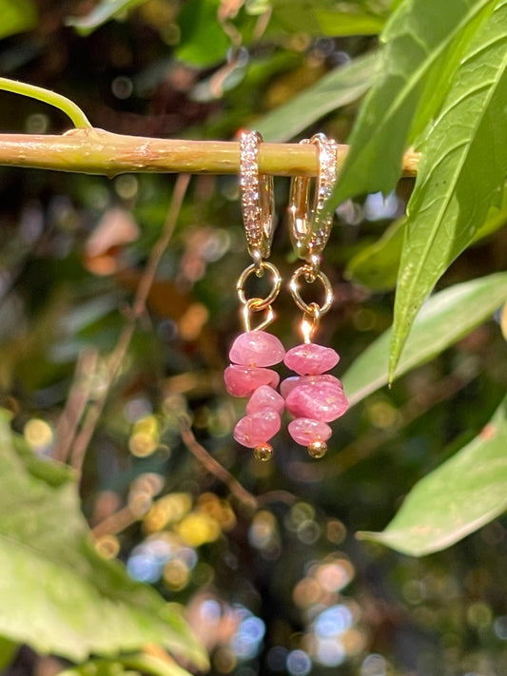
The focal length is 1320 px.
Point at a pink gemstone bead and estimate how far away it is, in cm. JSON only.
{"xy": [317, 401], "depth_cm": 14.6}
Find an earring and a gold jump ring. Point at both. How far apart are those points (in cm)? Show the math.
Earring: pixel (255, 337), depth ≈ 14.8 cm
Gold jump ring: pixel (297, 294), depth ≈ 14.8 cm
Difference across the image ≈ 0.7 cm
Depth difference = 14.8 - 14.8 = 0.0 cm
Straight-line distance = √(difference across the image² + depth difference²) = √(0.7² + 0.0²) = 0.7 cm
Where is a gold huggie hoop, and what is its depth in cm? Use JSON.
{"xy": [256, 198], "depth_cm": 13.8}
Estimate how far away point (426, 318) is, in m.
0.195
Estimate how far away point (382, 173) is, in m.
0.118
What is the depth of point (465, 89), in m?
0.127
